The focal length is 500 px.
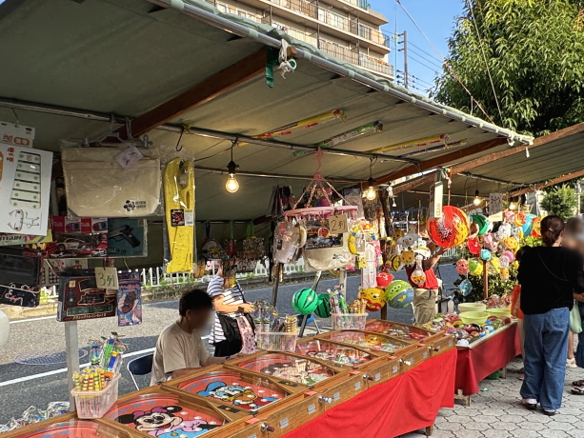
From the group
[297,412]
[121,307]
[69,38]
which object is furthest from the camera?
[121,307]

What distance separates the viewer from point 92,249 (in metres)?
3.14

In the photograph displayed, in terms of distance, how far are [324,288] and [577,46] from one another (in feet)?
27.4

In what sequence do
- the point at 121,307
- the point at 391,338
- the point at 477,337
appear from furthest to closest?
1. the point at 477,337
2. the point at 391,338
3. the point at 121,307

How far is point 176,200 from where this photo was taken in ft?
9.98

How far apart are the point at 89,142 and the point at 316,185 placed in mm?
2286

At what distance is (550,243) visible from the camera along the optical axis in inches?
181

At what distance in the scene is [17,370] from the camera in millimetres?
6861

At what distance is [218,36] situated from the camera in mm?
2158

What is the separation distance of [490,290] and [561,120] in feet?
11.9

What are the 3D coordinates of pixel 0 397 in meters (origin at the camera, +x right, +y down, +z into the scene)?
(-3.42, 2.10, 5.82)

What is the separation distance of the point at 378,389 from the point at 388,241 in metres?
2.63

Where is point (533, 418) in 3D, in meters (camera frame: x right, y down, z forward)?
(2.22, 1.83, 4.51)

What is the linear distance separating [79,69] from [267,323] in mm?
2425

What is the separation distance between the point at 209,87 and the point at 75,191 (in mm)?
962

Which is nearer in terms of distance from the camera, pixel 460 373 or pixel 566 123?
pixel 460 373

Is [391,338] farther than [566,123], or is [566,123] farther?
[566,123]

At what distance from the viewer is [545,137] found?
17.7ft

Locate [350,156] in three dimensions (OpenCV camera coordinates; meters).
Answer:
(0.57, -0.61, 4.89)

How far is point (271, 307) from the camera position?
4238 mm

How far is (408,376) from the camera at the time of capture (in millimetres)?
3829

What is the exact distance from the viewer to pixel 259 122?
133 inches

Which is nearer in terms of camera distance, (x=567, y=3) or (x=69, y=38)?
(x=69, y=38)
